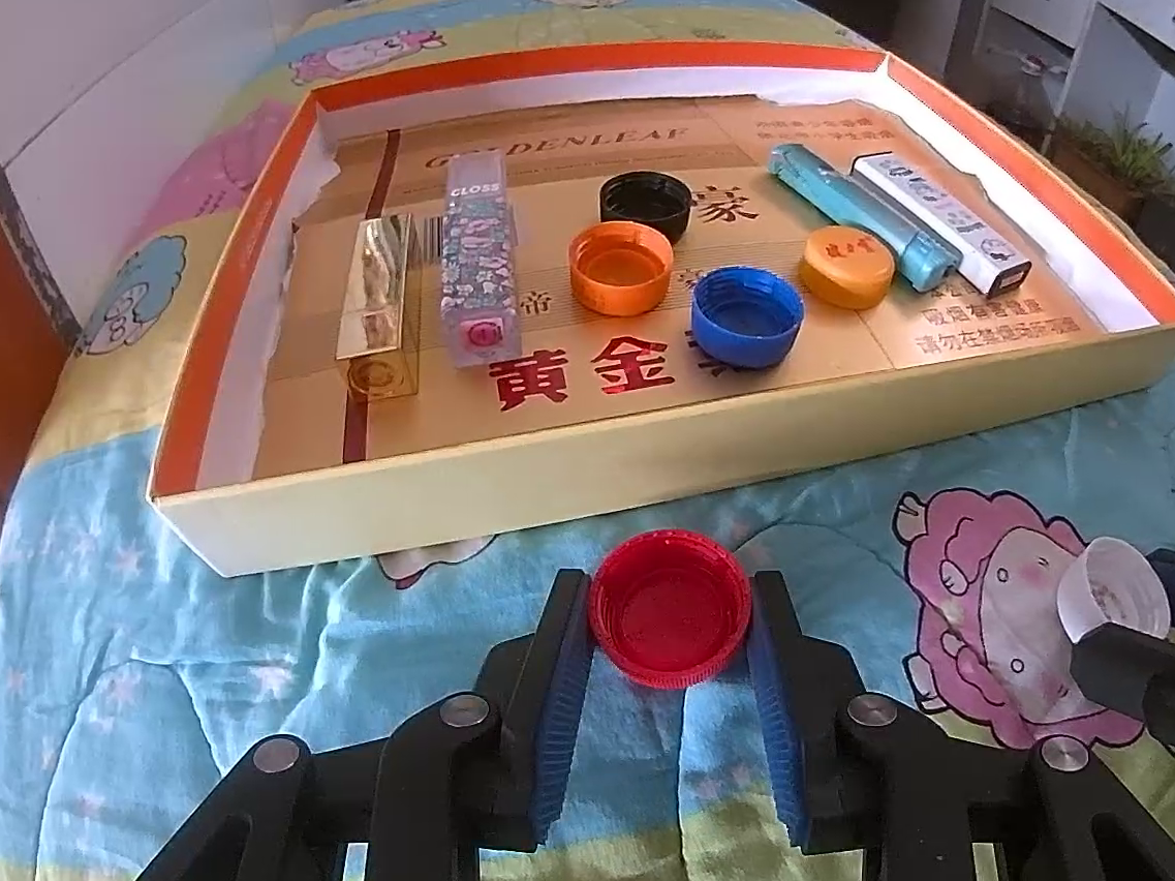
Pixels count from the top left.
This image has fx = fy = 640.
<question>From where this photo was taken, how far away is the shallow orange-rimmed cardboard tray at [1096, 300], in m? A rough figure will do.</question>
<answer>0.21 metres.</answer>
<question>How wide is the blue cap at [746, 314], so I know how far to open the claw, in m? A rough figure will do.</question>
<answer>0.03 metres.</answer>
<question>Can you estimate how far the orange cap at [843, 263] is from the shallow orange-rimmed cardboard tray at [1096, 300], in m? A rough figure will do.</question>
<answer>0.12 metres.</answer>
